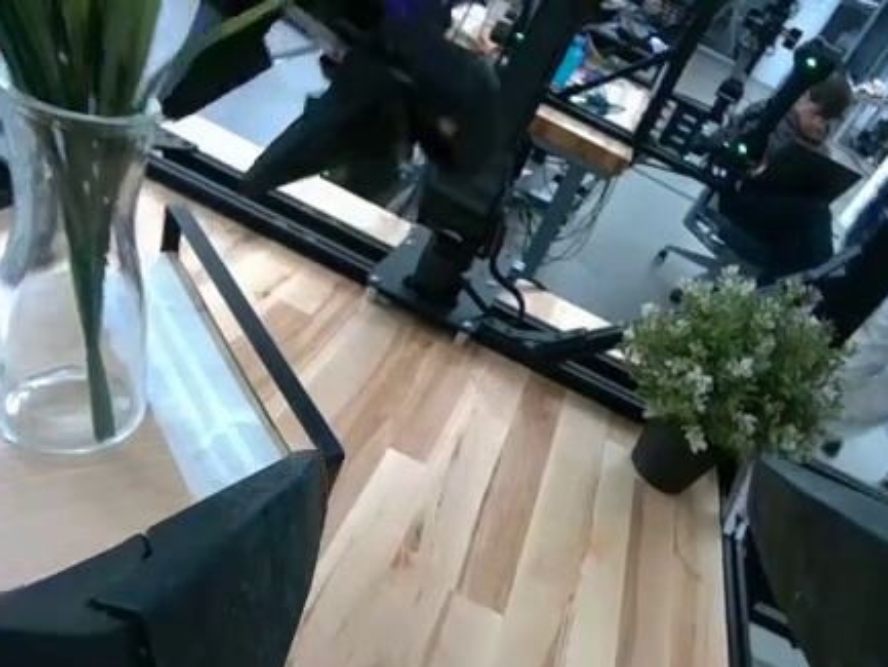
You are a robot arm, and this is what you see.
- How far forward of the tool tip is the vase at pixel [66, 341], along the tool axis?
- about 5.4 in
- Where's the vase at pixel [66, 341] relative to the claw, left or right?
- left
